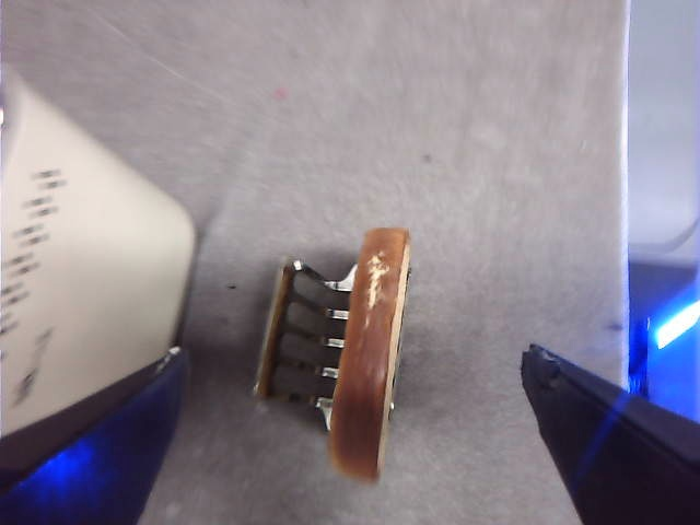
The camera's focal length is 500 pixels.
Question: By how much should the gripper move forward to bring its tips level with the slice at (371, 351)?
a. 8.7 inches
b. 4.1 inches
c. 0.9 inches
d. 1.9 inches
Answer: d. 1.9 inches

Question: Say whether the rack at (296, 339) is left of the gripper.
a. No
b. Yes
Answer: b. Yes

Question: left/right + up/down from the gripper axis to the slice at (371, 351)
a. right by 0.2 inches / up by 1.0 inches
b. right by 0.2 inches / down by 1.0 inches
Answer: b. right by 0.2 inches / down by 1.0 inches

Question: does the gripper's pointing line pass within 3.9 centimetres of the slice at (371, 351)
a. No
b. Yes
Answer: b. Yes

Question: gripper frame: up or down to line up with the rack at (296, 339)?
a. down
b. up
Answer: a. down

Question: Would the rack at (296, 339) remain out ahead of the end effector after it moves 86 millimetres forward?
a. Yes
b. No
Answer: a. Yes

